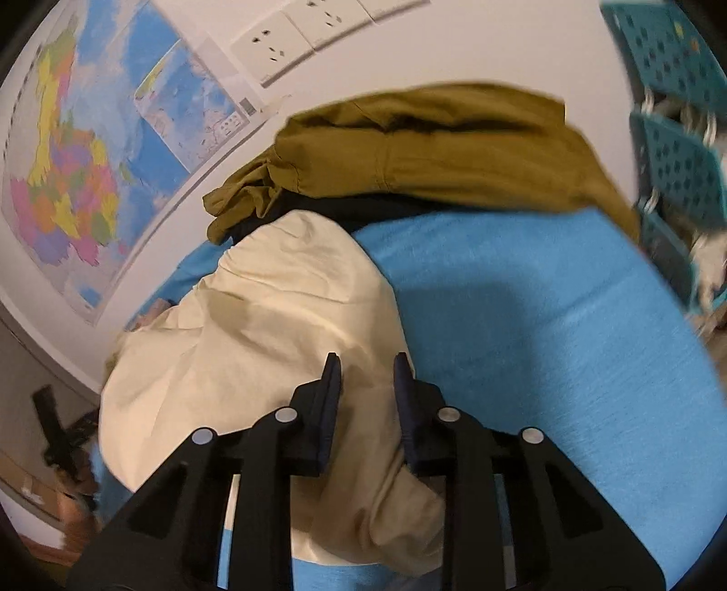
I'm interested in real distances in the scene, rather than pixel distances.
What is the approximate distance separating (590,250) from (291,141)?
0.247 meters

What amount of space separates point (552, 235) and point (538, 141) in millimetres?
78

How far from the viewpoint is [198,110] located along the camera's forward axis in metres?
0.286

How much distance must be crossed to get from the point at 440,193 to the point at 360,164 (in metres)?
0.067

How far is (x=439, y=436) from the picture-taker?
72 millimetres

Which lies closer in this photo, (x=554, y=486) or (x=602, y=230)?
(x=554, y=486)

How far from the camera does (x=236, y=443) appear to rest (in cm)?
6.8

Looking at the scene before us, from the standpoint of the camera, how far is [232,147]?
13.36 inches

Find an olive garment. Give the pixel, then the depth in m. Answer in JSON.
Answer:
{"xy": [431, 154], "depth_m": 0.178}

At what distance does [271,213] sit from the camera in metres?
0.289

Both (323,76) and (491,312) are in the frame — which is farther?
(323,76)

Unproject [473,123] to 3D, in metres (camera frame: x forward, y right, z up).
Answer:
(0.167, 0.080, 0.126)

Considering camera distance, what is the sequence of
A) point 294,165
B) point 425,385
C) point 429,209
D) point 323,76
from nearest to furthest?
point 425,385, point 429,209, point 294,165, point 323,76

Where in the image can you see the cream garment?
(360,311)

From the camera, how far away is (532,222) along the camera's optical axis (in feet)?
0.501

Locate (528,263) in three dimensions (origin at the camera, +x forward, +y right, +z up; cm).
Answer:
(13.8, 9.3, 1.7)

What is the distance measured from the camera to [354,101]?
196 mm

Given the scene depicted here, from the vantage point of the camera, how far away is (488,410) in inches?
4.19

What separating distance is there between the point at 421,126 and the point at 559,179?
10.9 centimetres
